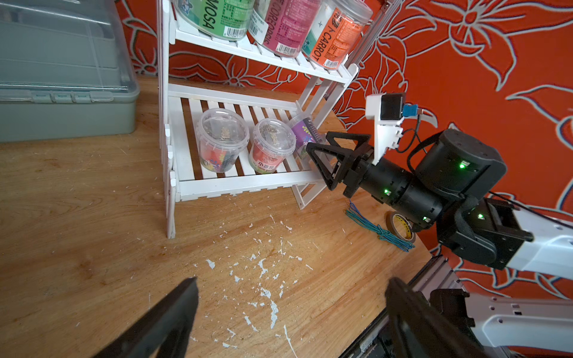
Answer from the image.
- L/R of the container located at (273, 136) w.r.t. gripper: left
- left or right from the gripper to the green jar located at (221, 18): left
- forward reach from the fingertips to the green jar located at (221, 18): 7.9 in
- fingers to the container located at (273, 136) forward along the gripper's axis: 9.7 in
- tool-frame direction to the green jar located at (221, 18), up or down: up
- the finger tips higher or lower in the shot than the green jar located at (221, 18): lower
